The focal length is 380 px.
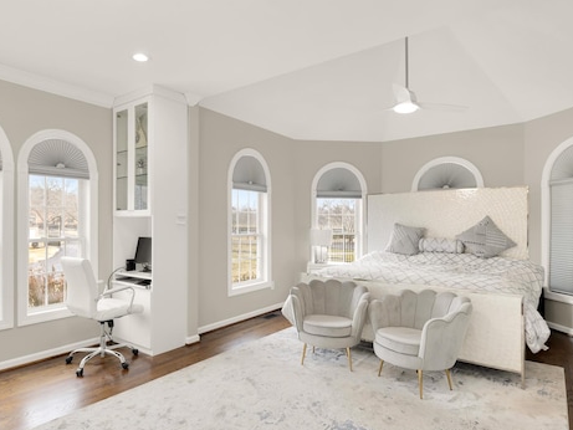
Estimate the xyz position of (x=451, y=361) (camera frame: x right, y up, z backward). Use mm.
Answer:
(1330, -1197, -3276)

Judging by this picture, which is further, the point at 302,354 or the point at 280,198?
the point at 280,198

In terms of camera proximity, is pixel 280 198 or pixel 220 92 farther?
pixel 280 198

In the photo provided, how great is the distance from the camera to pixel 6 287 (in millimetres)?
3315

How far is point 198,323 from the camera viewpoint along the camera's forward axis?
15.1ft

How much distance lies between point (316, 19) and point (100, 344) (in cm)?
365

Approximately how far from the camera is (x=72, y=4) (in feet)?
7.97

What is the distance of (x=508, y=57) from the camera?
475 centimetres

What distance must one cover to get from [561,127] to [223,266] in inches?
182

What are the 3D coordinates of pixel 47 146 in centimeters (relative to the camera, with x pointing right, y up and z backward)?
(-242, 70, -367)

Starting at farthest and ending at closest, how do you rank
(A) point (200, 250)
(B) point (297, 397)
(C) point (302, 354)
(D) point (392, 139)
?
(D) point (392, 139)
(A) point (200, 250)
(C) point (302, 354)
(B) point (297, 397)

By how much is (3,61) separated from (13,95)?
1.02 feet

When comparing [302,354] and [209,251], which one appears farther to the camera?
[209,251]

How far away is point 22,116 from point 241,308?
3.50 m

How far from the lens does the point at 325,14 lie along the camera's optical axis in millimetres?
2746

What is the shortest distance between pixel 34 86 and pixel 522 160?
244 inches

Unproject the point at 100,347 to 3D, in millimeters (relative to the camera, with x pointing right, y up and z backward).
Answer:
(-1922, -1365, -3728)

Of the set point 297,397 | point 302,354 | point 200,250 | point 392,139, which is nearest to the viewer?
point 297,397

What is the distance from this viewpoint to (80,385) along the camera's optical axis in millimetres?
3030

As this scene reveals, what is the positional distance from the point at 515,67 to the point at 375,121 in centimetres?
202

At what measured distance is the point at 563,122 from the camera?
5.27m

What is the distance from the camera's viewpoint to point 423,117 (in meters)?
6.30

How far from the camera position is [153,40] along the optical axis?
2986 millimetres
